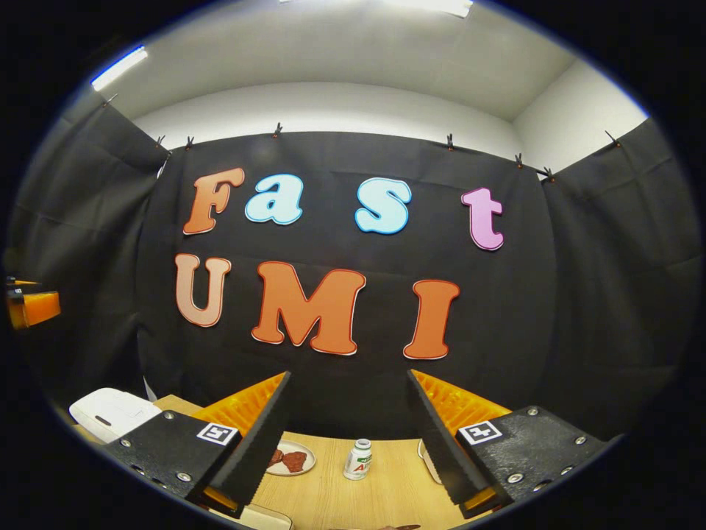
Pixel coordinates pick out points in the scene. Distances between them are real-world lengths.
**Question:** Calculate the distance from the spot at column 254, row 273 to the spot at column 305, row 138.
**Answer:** 71.1 cm

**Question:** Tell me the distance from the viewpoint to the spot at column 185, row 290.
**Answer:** 79.8 cm

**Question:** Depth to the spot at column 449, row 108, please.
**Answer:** 124.5 cm

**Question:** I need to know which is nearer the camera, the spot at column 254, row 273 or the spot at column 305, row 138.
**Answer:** The spot at column 254, row 273

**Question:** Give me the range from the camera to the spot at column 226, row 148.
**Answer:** 92.2 cm

